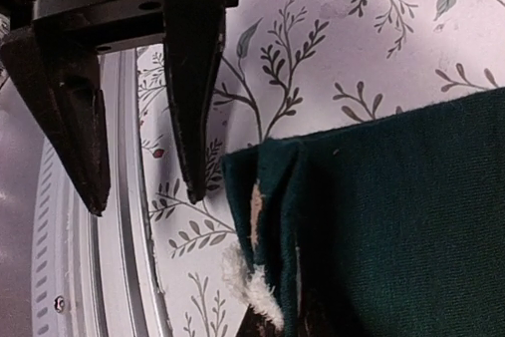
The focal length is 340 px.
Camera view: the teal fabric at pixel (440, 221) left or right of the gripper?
right
